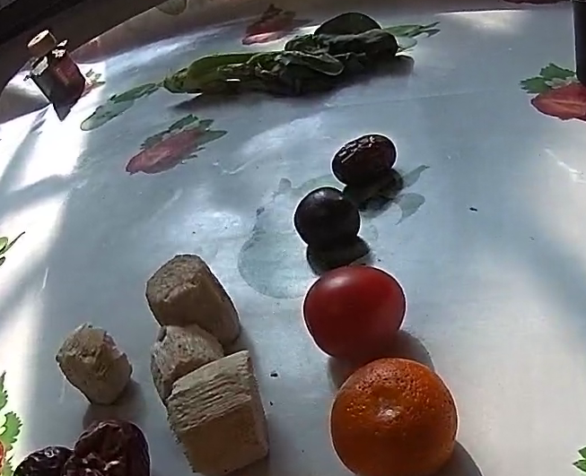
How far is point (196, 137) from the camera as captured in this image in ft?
1.228

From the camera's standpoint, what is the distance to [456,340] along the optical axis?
16.8 cm

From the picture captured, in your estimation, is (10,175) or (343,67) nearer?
(343,67)

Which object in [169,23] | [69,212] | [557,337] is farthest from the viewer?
[169,23]

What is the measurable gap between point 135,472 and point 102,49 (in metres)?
0.685

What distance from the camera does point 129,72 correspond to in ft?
2.096

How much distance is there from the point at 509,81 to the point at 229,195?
0.606 ft

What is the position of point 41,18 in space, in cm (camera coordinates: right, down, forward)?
(-69.6, -65.0, 134.9)

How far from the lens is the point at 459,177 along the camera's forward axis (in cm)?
24.3

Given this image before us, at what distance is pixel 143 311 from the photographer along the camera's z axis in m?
0.233

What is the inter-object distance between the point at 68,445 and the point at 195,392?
76mm

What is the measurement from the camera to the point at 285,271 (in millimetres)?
223

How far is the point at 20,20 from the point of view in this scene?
1.463 metres

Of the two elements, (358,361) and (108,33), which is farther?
(108,33)

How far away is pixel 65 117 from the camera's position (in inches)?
22.97

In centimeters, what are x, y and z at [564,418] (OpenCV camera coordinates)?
(7.6, 4.7, 13.3)

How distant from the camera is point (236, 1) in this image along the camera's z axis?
0.615 meters

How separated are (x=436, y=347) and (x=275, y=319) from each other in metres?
0.063

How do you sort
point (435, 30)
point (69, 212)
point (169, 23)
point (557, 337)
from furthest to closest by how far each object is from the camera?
point (169, 23), point (435, 30), point (69, 212), point (557, 337)

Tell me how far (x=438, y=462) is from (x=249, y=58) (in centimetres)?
36.2

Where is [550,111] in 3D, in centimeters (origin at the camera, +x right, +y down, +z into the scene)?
(13.7, -7.6, 27.6)

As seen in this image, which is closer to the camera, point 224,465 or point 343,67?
point 224,465

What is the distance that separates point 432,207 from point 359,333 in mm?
89
